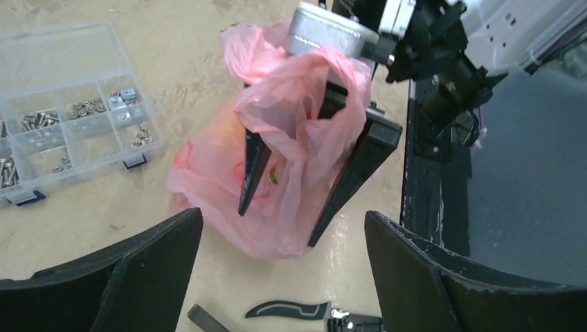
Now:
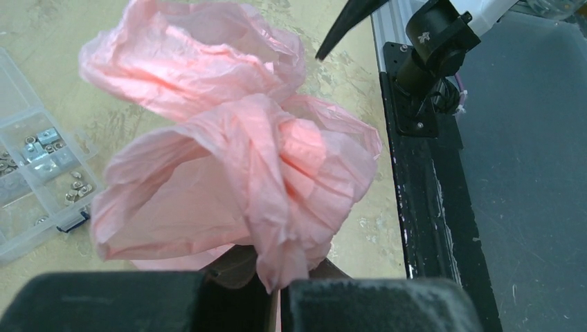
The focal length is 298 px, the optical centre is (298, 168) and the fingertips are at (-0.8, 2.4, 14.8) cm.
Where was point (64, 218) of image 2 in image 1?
[131, 156]
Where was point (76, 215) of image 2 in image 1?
[139, 156]
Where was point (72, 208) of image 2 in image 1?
[136, 150]
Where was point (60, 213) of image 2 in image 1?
[129, 151]
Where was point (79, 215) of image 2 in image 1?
[140, 157]
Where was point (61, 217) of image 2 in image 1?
[129, 154]
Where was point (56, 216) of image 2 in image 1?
[126, 152]
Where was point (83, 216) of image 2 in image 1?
[143, 159]
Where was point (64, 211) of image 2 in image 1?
[131, 150]
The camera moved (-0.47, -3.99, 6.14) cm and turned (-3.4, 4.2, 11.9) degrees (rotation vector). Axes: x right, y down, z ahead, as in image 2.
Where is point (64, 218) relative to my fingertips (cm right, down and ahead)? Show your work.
In image 1: (131, 156)
Lens distortion: small
Corrected for the turn = (131, 156) rotated by (3.4, -4.2, -11.9) degrees = (100, 176)
Disparity in y = 176 - 218 = -42 px
Pixels from centre = 176 - 168 = 8 px
Depth = (focal length * move down - pixels from centre * move ahead) / disparity = (298 * (-3.99) - 8 * 6.14) / (-42) = (-1189.02 - 49.12) / (-42) = -1238.14 / (-42) = 29.5 cm
Right of the camera ≈ -23.4 cm
Down from the camera ≈ 5.0 cm
Offset = (right, down, depth) - fingertips = (-23.4, 5.0, 29.5) - (-0.8, 2.4, 14.8) = (-22.6, 2.6, 14.7) cm
Between the fingers? no
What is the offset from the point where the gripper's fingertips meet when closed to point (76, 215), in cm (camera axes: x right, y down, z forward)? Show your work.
In image 1: (139, 156)
Lens distortion: small
Corrected for the turn = (139, 156) rotated by (3.4, -4.2, -11.9) degrees = (109, 174)
Disparity in y = 174 - 215 = -41 px
Pixels from centre = 174 - 168 = 6 px
Depth = (focal length * move down - pixels from centre * move ahead) / disparity = (298 * (-3.99) - 6 * 6.14) / (-41) = (-1189.02 - 36.84) / (-41) = -1225.86 / (-41) = 29.9 cm
Right of the camera ≈ -22.5 cm
Down from the camera ≈ 4.8 cm
Offset = (right, down, depth) - fingertips = (-22.5, 4.8, 29.9) - (-0.8, 2.4, 14.8) = (-21.7, 2.4, 15.1) cm
Between the fingers? no
